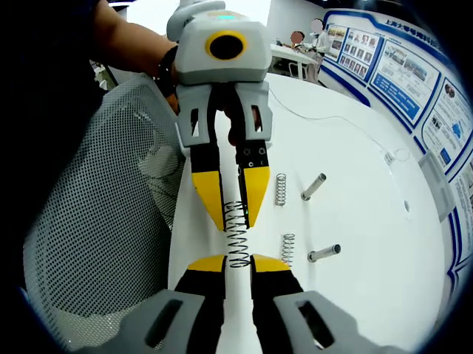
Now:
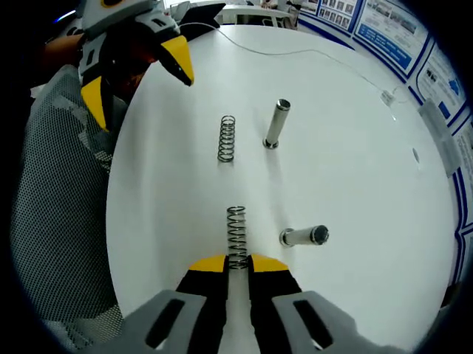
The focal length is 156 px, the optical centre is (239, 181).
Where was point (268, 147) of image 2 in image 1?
[304, 198]
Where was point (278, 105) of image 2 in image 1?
[319, 177]
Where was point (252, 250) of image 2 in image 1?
[291, 262]
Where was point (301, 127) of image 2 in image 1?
[324, 187]
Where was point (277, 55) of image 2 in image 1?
[310, 119]
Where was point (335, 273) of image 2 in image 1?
[338, 284]
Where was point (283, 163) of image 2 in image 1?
[312, 211]
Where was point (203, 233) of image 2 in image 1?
[262, 249]
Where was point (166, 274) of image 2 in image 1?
[230, 277]
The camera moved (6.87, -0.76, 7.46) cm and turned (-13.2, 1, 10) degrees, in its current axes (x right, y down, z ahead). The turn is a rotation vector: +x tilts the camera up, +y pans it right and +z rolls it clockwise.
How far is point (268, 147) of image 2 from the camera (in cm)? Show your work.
Same point in image 1: (304, 198)
Lens distortion: too large to triangulate
Depth ≈ 16.0 cm
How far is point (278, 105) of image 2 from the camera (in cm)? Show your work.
Same point in image 1: (319, 177)
Lens distortion: too large to triangulate
Depth ≈ 10.7 cm
